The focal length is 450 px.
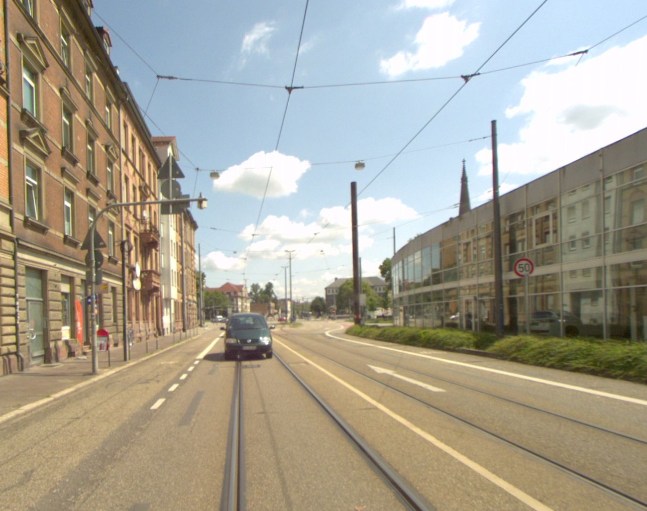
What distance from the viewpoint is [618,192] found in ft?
60.0

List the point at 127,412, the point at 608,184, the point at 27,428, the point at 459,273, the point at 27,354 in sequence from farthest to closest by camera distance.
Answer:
the point at 459,273
the point at 608,184
the point at 27,354
the point at 127,412
the point at 27,428

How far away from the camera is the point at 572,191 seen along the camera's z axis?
66.6 ft

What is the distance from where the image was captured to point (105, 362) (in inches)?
621

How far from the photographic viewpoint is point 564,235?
20.6m

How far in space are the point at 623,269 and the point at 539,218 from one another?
176 inches

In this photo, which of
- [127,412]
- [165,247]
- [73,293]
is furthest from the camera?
[165,247]

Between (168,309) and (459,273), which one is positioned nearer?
(459,273)

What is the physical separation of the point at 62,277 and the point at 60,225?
6.77 feet

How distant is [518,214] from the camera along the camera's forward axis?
23.5m

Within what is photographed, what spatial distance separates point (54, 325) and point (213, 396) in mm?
9424

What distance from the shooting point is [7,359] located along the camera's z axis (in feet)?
37.4

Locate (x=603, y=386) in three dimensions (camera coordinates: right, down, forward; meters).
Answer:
(5.69, 2.82, 10.40)

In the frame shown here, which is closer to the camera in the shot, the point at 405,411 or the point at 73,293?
the point at 405,411

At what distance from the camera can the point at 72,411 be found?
7569mm

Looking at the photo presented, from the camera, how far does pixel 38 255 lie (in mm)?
13862

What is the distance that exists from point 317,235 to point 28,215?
1298 cm

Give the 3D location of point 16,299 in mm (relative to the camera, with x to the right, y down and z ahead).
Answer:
(-9184, 1230, 12063)

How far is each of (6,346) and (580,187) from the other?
2095cm

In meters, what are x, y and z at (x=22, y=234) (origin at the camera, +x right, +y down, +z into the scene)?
(-9.44, -0.75, 12.92)

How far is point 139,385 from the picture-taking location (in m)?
10.7

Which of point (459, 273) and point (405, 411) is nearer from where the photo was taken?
point (405, 411)

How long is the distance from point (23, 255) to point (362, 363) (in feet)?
37.4
